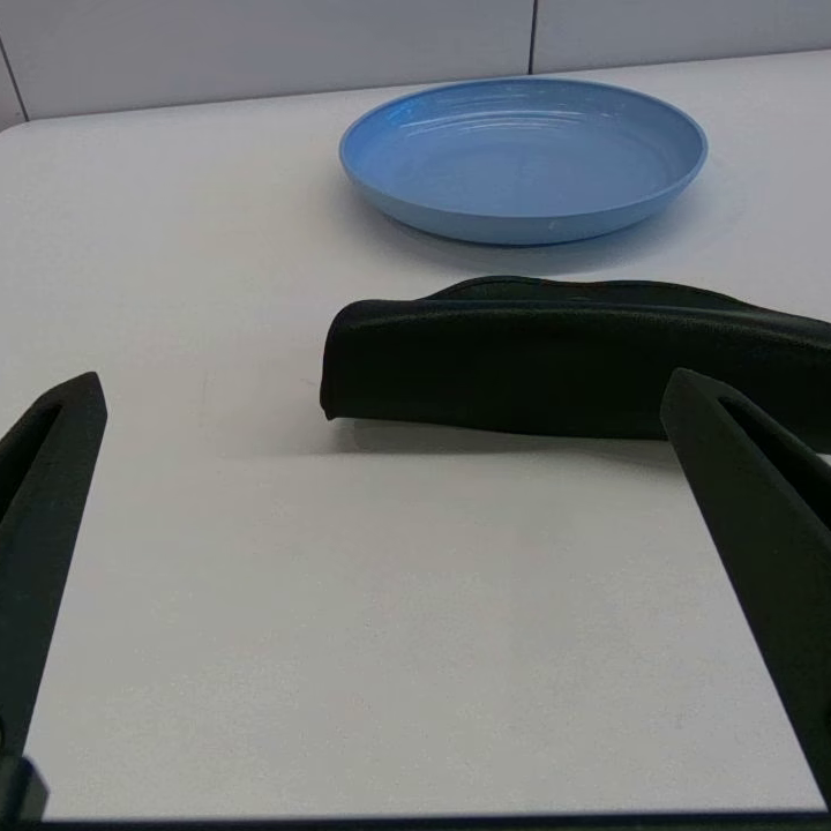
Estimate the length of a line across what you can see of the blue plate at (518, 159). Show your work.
Actual span: about 19.4 cm
Edges: (347, 172), (706, 150)
Span in the image = sqrt((706 - 347)^2 + (172 - 150)^2) = 360 px
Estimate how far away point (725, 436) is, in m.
0.101
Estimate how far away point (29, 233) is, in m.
0.442
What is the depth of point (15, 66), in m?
0.567
